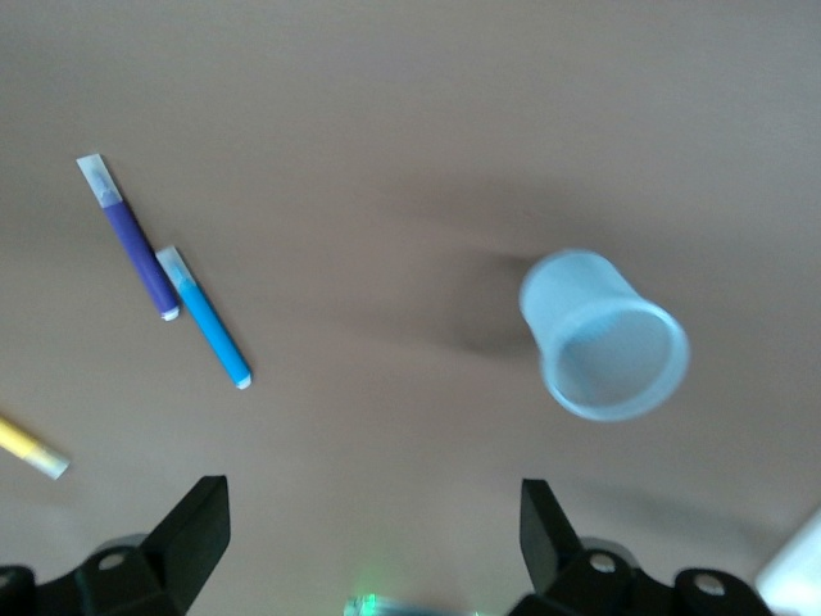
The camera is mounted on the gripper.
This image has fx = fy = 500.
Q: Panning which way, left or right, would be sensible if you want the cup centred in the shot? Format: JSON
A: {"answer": "right"}
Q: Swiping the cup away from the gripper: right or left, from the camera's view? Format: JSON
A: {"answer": "right"}
